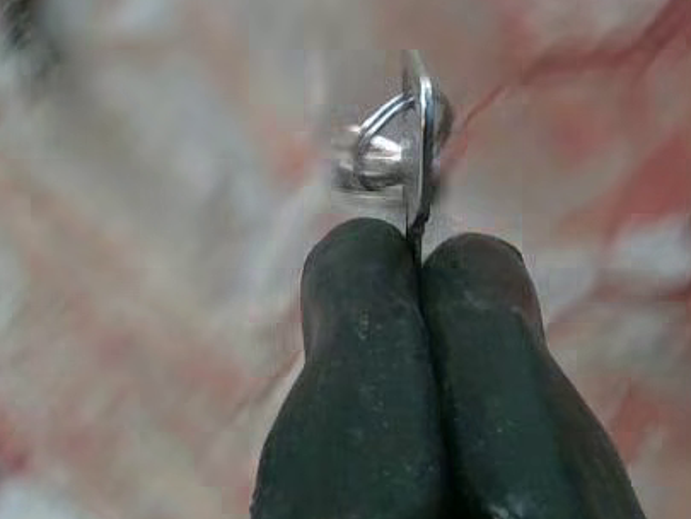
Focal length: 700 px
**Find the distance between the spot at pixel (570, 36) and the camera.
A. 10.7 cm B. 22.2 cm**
B

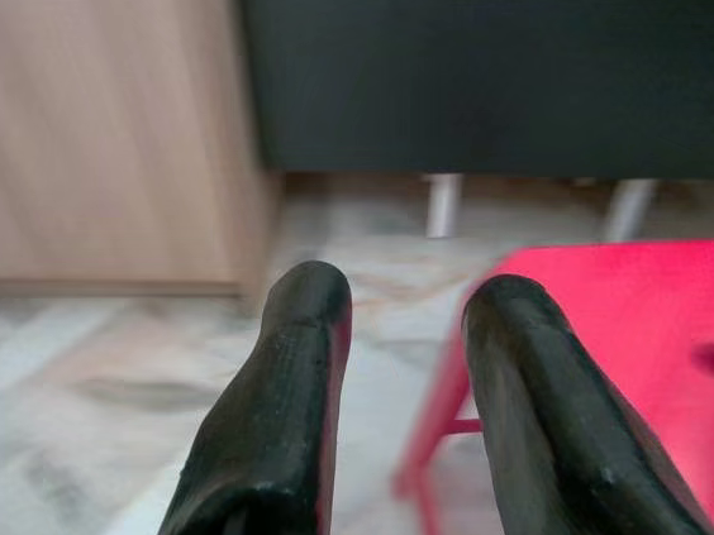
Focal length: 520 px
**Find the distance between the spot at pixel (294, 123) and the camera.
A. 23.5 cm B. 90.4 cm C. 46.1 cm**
B

